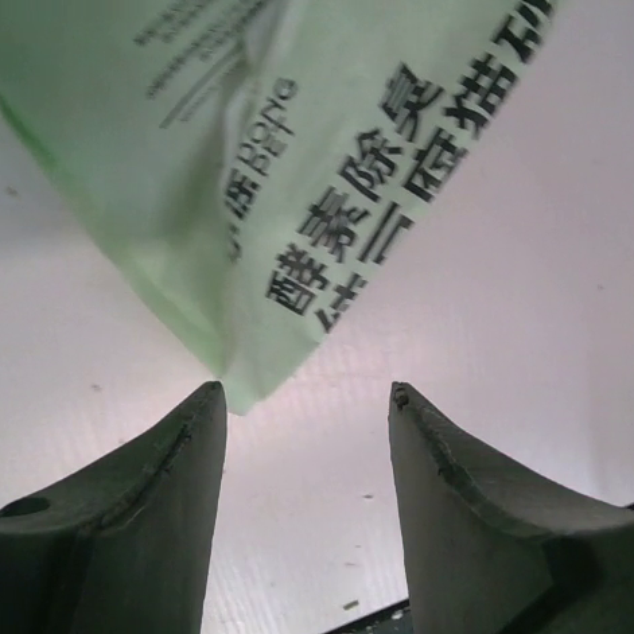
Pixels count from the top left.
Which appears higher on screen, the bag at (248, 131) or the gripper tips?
the bag at (248, 131)
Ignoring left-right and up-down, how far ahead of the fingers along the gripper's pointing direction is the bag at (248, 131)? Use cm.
10.7 cm
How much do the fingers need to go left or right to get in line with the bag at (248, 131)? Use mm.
21 mm to the left
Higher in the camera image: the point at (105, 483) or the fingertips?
the fingertips
